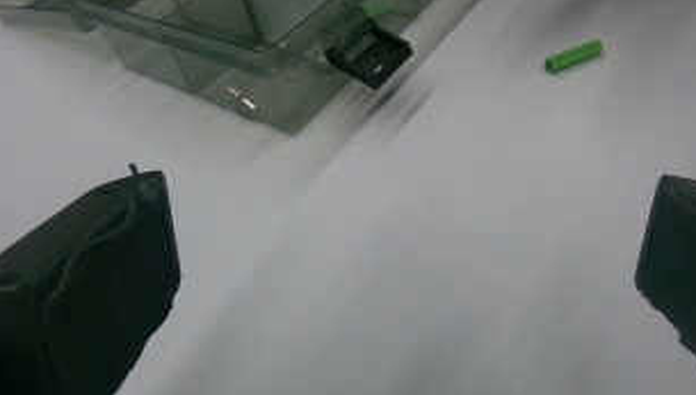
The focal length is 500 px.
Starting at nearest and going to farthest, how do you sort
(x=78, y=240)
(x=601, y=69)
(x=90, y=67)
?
(x=78, y=240)
(x=601, y=69)
(x=90, y=67)

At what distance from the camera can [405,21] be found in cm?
24.5

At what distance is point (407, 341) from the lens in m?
0.143

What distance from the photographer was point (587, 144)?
0.177 m

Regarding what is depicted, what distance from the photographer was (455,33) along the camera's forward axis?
0.780ft

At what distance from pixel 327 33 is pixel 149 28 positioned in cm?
7.9

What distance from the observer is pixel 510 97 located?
0.201 m

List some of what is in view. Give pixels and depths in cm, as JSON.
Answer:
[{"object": "box", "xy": [231, 19], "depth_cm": 24.0}, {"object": "green peg", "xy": [573, 55], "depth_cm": 20.3}]

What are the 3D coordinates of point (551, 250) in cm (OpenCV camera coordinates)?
(6.4, 1.7, 15.2)

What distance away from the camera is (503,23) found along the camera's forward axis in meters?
0.235

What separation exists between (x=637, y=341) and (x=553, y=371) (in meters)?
0.025

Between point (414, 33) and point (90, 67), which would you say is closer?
point (414, 33)

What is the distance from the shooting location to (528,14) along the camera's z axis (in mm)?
236

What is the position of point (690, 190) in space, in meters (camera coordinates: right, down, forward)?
(0.052, -0.001, 0.072)

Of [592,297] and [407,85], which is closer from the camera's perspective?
[592,297]

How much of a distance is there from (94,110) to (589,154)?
22.9 centimetres

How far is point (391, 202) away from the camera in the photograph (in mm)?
178

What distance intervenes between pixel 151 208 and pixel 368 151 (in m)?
0.120
